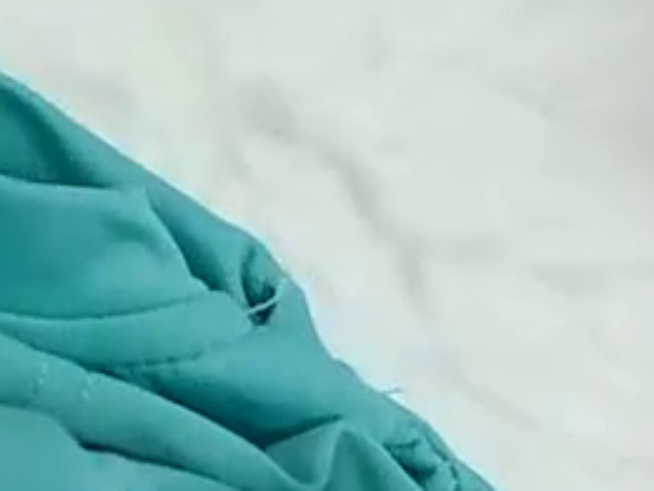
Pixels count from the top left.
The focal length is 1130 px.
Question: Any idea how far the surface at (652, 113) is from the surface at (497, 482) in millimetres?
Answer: about 62 mm

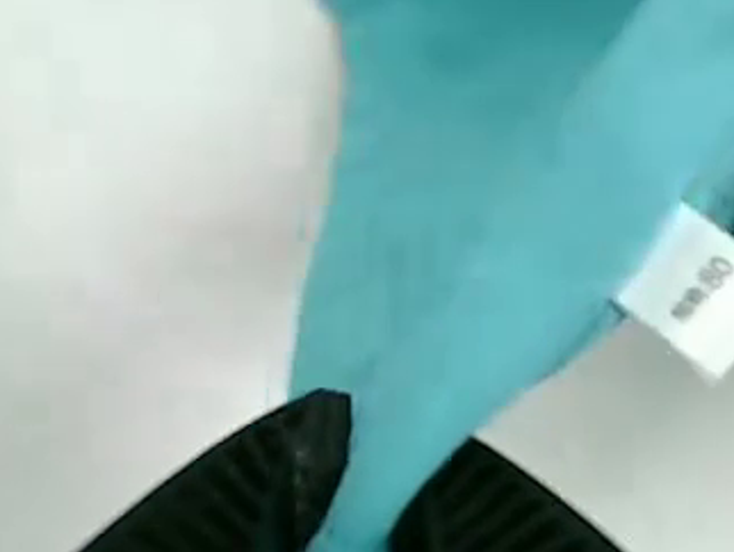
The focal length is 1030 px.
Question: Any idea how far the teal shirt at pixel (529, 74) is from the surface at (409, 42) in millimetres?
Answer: about 38 mm

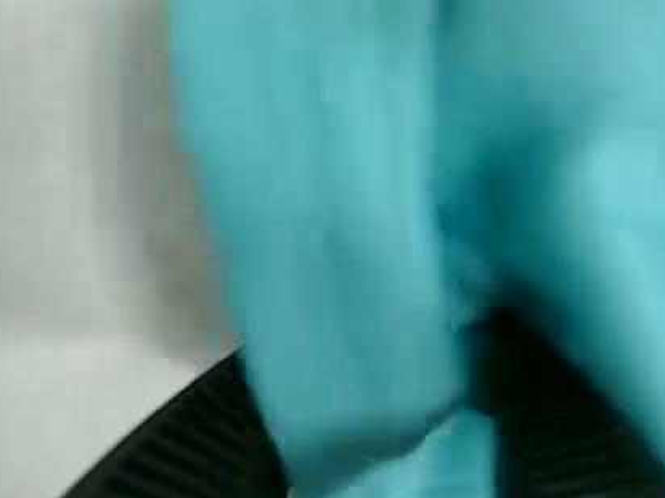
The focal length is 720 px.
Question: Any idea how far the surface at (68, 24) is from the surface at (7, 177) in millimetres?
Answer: about 23 mm

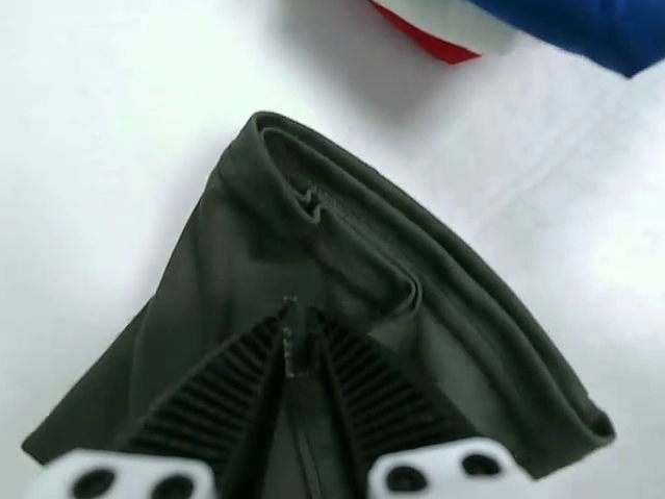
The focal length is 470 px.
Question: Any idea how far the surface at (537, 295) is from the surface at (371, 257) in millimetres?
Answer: about 71 mm

